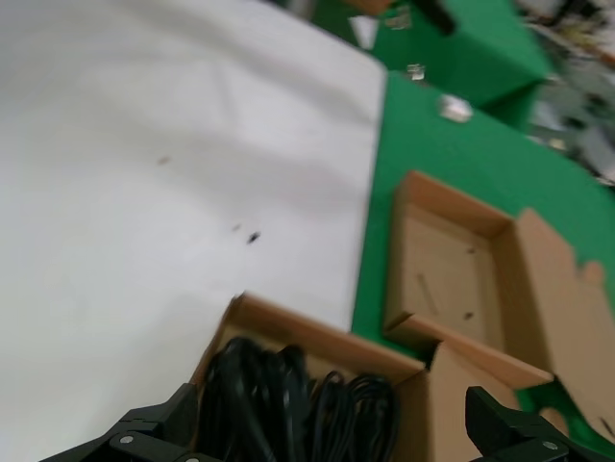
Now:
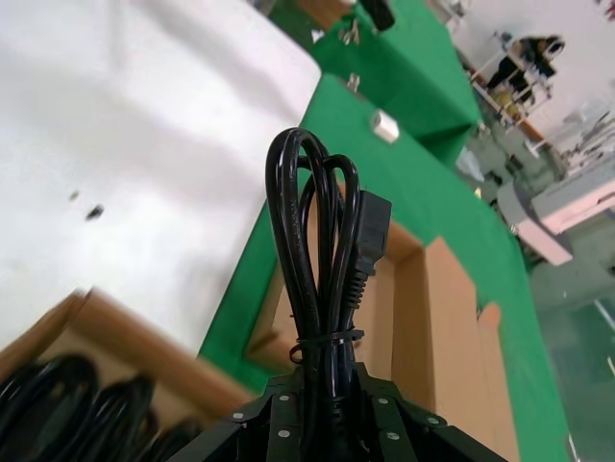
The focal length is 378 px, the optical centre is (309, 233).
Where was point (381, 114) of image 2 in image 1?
[448, 97]
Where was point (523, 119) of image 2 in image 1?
[598, 50]
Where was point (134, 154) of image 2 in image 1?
[264, 186]
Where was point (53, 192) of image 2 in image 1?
[223, 228]
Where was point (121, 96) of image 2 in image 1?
[242, 141]
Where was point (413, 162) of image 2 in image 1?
[488, 136]
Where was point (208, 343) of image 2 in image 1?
[354, 323]
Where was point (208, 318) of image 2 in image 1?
[349, 305]
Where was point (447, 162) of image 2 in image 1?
[519, 124]
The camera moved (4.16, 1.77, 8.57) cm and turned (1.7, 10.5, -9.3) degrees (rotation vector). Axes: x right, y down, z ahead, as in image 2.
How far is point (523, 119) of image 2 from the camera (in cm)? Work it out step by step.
In image 1: (598, 50)
Lens distortion: small
With the camera's turn undone = (598, 50) rotated by (-1.7, -10.5, 9.3) degrees = (519, 121)
Shift in x = 519 - 523 = -4 px, too small to triangulate
Depth ≈ 534.6 cm
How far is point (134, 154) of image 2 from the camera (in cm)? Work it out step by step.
In image 1: (264, 186)
Lens distortion: small
With the camera's turn undone = (264, 186) rotated by (-1.7, -10.5, 9.3) degrees = (200, 183)
Shift in x = 200 - 134 = 66 px
Pixels from centre = 200 - 309 = -109 px
Depth = (focal length * move right - pixels from centre * move ahead) / shift = (378 * 4.16 - (-109) * 8.57) / 66 = (1572.48 - (-934.13)) / 66 = 2506.61 / 66 = 38.0 cm
